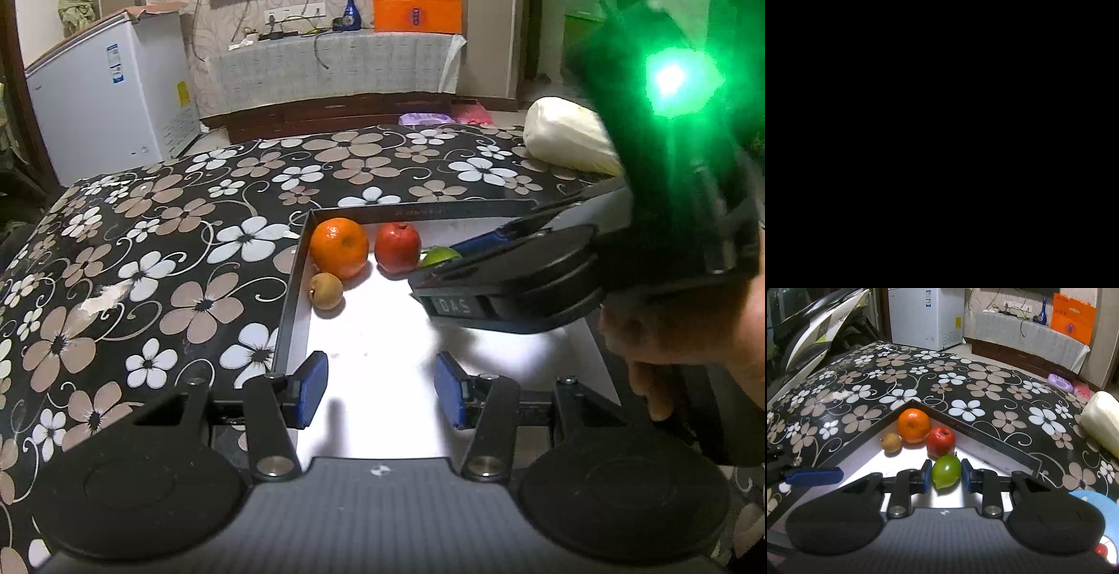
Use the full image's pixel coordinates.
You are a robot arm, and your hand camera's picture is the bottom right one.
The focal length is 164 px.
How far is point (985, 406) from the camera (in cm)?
27.2
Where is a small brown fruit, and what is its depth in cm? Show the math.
Position in the image: (891, 442)
Endpoints: (887, 434), (896, 452)
Size in pixels = √((896 − 887)² + (452 − 434)²) = 20 px
Physical size ≈ 2.4 cm
Distance from the camera = focal length × physical size / size in pixels = 164 × 2.4 / 20 = 19.7 cm
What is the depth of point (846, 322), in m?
0.798
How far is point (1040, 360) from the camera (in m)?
1.300
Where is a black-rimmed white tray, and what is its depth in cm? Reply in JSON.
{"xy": [987, 439], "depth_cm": 16.8}
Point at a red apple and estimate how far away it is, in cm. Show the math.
Position in the image: (941, 442)
Endpoints: (926, 444), (955, 438)
Size in pixels = √((955 − 926)² + (444 − 438)²) = 30 px
Physical size ≈ 3.3 cm
Distance from the camera = focal length × physical size / size in pixels = 164 × 3.3 / 30 = 18.0 cm
